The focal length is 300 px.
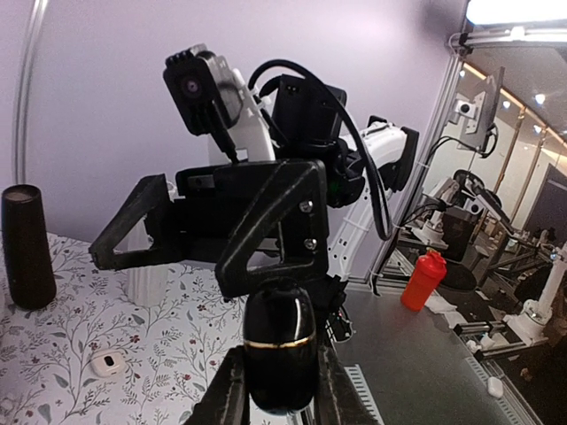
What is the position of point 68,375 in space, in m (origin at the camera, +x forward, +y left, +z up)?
(0.326, 0.316, -0.250)

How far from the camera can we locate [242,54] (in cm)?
58.6

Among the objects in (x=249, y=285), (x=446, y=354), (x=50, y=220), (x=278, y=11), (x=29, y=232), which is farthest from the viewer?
(x=50, y=220)

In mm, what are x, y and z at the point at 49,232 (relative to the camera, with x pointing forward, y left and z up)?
(666, 639, -66)

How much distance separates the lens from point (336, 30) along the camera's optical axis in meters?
0.587

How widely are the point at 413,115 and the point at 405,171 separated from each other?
27.9cm

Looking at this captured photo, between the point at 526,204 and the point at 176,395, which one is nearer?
the point at 176,395

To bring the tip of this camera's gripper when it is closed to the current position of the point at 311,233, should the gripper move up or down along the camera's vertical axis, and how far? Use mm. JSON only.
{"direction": "up", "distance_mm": 39}

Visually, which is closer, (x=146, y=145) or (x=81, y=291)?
(x=81, y=291)

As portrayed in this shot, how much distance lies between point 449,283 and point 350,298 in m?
1.451

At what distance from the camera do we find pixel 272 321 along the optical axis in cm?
8.0

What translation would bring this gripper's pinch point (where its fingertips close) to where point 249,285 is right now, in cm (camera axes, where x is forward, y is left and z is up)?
(3.0, 1.3, 1.9)

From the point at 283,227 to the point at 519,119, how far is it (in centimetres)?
457.3

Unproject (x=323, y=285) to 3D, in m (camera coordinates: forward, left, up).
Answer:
(0.541, -0.080, -0.142)

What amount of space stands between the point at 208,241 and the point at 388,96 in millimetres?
621

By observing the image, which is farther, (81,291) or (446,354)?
(446,354)

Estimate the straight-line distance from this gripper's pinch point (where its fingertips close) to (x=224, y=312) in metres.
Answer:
0.533

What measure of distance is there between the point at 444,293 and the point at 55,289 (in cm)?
205.2

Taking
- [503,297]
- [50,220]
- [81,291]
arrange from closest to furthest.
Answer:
[81,291], [50,220], [503,297]

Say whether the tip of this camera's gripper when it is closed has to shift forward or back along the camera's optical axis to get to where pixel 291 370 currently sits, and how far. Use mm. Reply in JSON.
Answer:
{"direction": "back", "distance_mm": 18}

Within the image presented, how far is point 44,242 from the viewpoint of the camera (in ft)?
1.316

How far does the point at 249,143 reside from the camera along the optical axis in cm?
19.7

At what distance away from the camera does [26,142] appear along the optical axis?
567 mm

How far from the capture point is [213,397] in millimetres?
63

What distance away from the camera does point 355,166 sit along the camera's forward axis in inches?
12.32

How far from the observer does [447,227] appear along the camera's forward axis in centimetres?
203.8

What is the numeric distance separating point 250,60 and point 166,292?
523 millimetres
